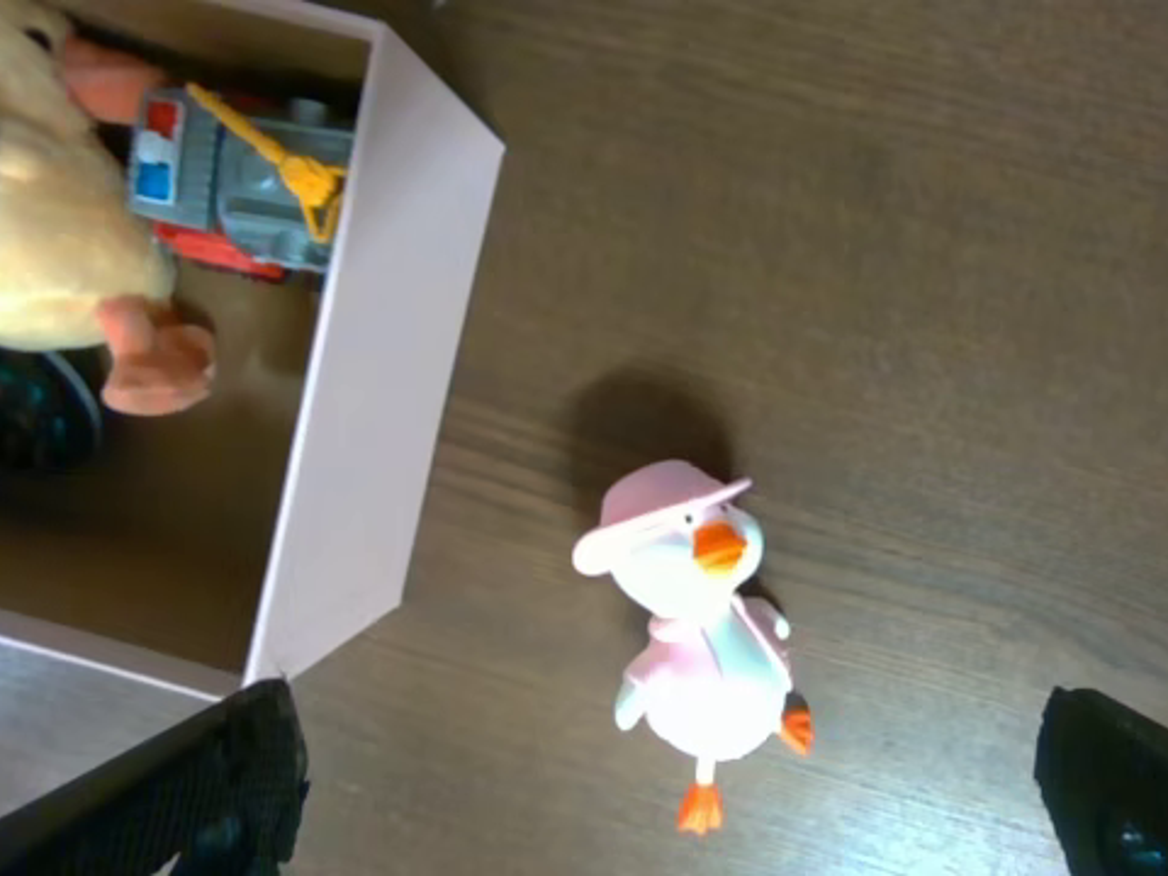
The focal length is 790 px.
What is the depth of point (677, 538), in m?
0.256
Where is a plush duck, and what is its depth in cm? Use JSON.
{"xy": [675, 543], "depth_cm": 25.6}
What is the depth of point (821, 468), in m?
0.303
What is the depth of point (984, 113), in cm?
29.2
